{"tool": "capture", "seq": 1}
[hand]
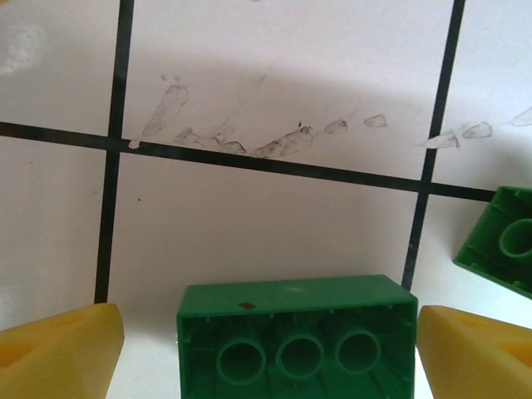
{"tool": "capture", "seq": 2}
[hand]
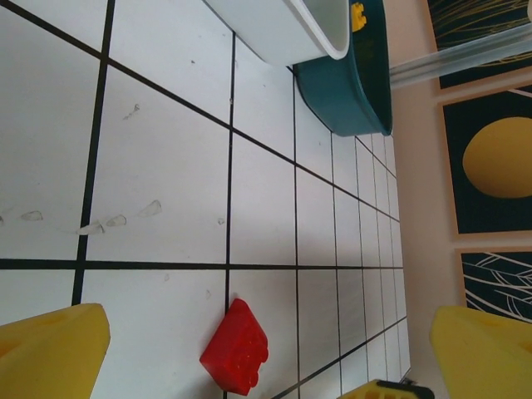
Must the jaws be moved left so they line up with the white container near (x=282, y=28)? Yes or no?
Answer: no
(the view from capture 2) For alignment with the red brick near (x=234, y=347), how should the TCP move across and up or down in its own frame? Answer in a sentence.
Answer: The planar move that aligns the end effector with the red brick near (x=234, y=347) is 2 centimetres to the left and 9 centimetres down.
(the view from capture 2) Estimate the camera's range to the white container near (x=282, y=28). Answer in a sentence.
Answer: The distance between the lens and the white container near (x=282, y=28) is 24 centimetres.
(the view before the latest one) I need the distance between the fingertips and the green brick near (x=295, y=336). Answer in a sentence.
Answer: The green brick near (x=295, y=336) is located 1 centimetre from the end effector's fingertips.
